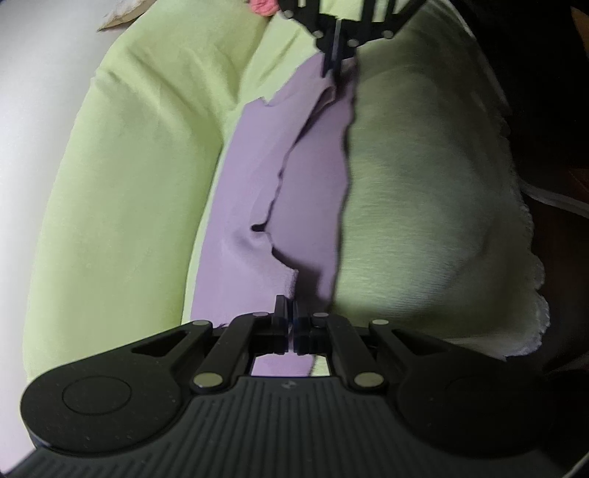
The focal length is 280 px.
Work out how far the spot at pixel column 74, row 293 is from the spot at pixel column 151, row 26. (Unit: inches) ~31.0 inches
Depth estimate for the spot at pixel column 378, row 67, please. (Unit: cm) ~18.8 centimeters
